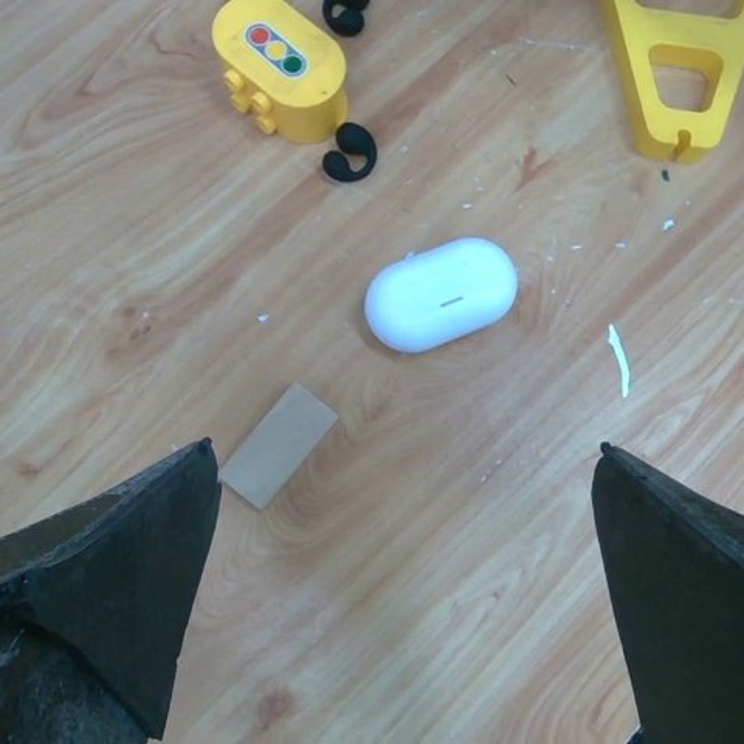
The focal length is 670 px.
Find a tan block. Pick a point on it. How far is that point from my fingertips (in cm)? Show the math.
Where the fingertips would meet: pixel (405, 457), depth ≈ 14.9 cm
Tan block: pixel (278, 445), depth ≈ 27.6 cm
Forward = object depth - fingertip depth = 27.6 - 14.9 = 12.7 cm
Right of the fingertips ≈ -5.4 cm
Down from the fingertips ≈ 1.0 cm
Total distance = √(forward² + right² + down²) = √(12.7² + (-5.4)² + 1.0²) = 13.8 cm
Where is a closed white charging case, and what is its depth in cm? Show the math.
Pixel: (440, 293)
Edges: (367, 322), (515, 267)
Size in the image = √((515 - 367)² + (322 - 267)²) = 158 px
True size ≈ 6.7 cm
Depth = focal length × true size / size in the image = 670 × 6.7 / 158 = 28.4 cm
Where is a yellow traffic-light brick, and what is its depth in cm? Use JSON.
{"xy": [281, 64], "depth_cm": 28.4}
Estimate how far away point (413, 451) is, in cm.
29.1
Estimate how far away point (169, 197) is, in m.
0.304
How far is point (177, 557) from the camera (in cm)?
12.2
